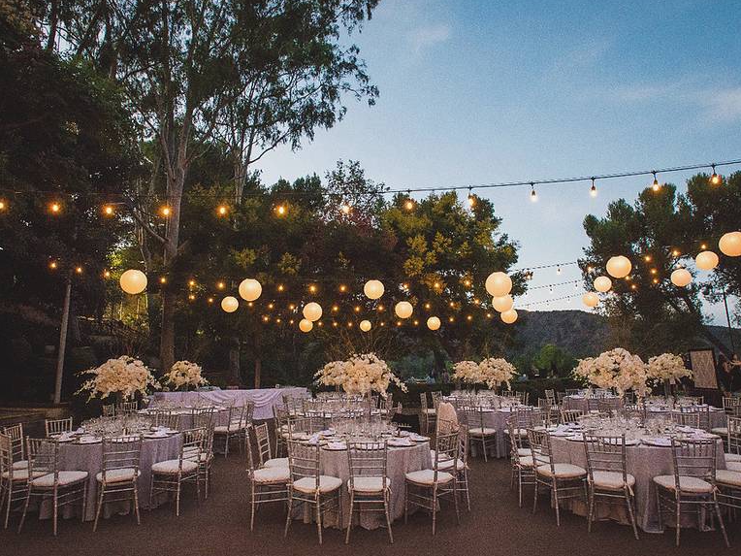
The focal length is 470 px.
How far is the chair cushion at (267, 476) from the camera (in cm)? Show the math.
Endpoints: (249, 475), (289, 475)
Actual size ≈ 40.7 cm
Size in pixels = 289 - 249 = 40 px
Distance = focal length * actual size / size in pixels = 470 * 40.7 / 40 = 478.2 cm
